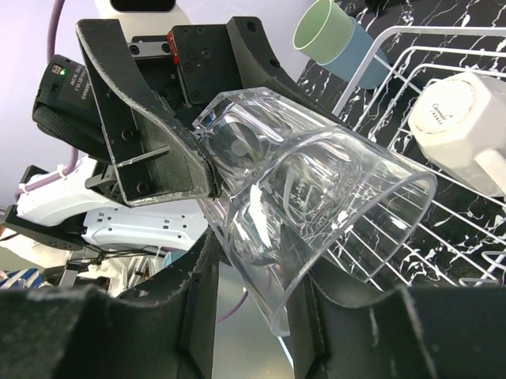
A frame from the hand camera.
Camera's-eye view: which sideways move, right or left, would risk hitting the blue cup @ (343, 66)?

Right.

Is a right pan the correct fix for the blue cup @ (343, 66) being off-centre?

Yes.

